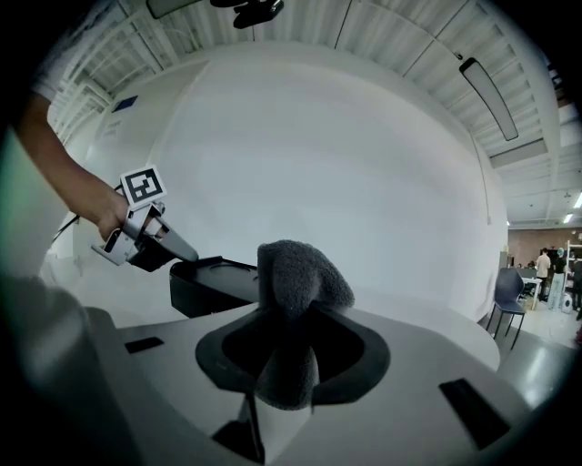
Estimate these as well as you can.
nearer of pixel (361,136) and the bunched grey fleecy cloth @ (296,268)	the bunched grey fleecy cloth @ (296,268)
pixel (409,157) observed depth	60.5 centimeters
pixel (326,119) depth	56.4 centimeters
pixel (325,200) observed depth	55.8 centimeters
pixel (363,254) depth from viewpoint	56.8 centimeters
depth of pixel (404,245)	58.8 centimeters
